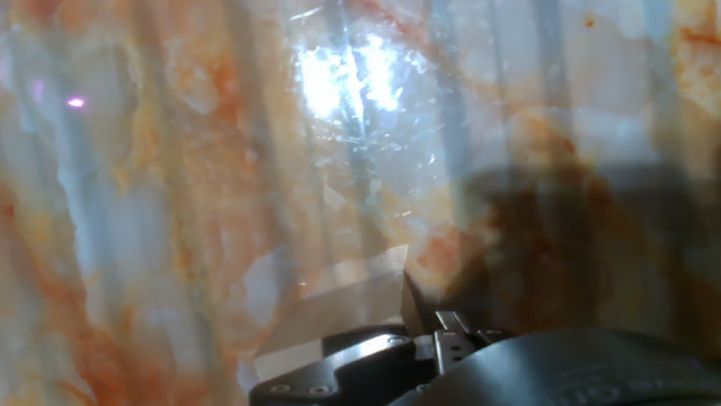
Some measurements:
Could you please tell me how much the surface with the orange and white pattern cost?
I'm sorry, but the photo can't tell me what that surface cost.

I need to know: is the point at <15, 340> nearer the camera than the block located at <337, 303> is?
No

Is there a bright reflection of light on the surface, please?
Yes, there is.

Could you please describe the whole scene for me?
The view looks onto a blurry, glossy surface with a marbled pattern of orange, white and grey, crossed by soft stripes. A bright reflection shines near the top, and a dark shadow falls on the right. At the bottom are dark gripper parts, with a pale, beige, box-like shape beside them.

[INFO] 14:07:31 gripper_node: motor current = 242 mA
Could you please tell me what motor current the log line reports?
The log line reports a motor current of 242 mA.

Between the block located at <337, 303> and the point at <15, 340>, what's the distance (millimeters)?
178

Need depth of the point at <149, 164> from the camera. (Unit: millimeters)
248

